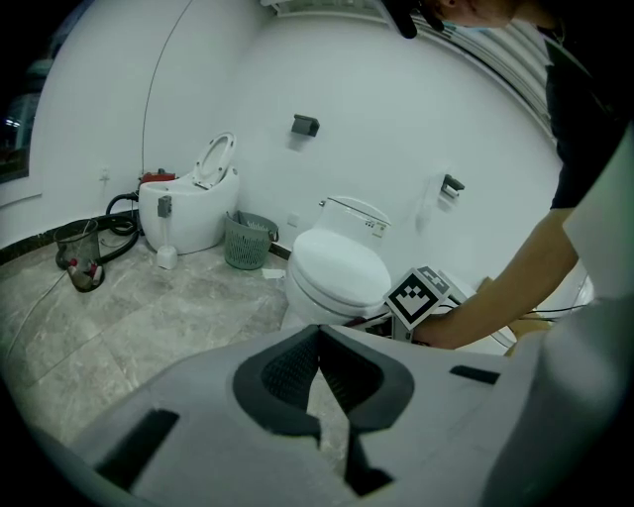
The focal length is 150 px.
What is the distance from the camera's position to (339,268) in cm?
39.3

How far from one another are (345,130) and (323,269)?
1.090m

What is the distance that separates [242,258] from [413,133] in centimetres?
148.0

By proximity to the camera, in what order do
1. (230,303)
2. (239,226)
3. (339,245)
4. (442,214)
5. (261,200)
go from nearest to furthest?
1. (339,245)
2. (230,303)
3. (239,226)
4. (442,214)
5. (261,200)

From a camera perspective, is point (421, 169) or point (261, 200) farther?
point (261, 200)

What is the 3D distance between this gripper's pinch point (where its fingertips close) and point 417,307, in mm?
145

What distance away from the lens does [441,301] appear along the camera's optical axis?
15.5 centimetres

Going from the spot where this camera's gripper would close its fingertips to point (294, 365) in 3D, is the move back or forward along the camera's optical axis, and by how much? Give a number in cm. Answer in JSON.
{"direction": "back", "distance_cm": 3.5}

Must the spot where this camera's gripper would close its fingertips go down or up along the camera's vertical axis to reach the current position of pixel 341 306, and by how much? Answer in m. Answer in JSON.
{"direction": "down", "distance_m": 0.058}

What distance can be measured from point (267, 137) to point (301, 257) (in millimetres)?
1208

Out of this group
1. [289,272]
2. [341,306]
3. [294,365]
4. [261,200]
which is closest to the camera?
[294,365]

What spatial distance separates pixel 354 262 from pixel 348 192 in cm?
73.4

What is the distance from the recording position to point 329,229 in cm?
78.0

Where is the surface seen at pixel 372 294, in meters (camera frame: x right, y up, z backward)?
(0.133, -0.100, -0.337)

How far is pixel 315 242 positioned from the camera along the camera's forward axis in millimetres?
510

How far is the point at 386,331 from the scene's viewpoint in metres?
0.214

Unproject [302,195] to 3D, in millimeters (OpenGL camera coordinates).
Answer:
(-109, 438, -1104)

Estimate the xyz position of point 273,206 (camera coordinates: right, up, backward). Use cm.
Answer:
(-35.3, 38.0, -117.6)

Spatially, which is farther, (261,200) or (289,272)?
(261,200)

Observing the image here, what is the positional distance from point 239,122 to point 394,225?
160.4 cm

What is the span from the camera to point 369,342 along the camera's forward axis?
82 mm

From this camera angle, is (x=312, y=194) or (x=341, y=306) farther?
(x=312, y=194)

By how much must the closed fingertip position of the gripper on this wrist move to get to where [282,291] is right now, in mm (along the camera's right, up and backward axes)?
(-221, -192, -795)

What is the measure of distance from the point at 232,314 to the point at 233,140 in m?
1.042

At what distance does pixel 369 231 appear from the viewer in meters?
0.754

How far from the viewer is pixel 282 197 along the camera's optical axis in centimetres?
114.1

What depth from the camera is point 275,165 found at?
107.5 cm
